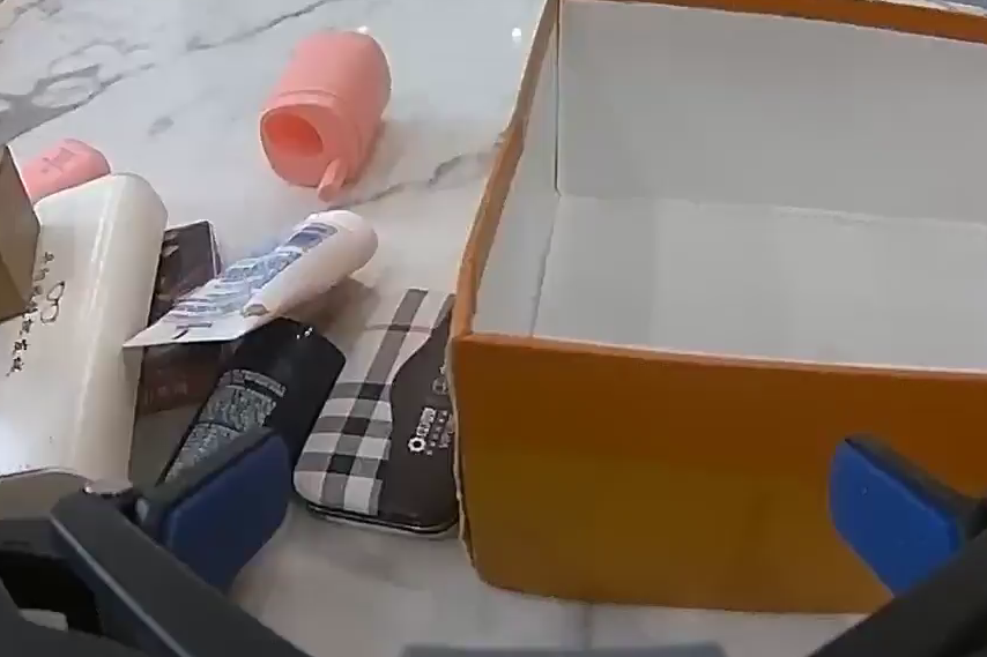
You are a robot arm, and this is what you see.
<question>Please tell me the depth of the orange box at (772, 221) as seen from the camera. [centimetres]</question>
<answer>It's about 41.0 cm away.</answer>
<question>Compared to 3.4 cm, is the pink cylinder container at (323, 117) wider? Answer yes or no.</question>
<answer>yes</answer>
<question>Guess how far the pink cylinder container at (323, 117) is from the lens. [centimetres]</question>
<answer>40.1 cm from the camera.</answer>
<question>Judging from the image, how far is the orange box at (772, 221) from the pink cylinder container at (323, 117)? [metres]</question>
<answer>Best guess: 0.221 m.</answer>
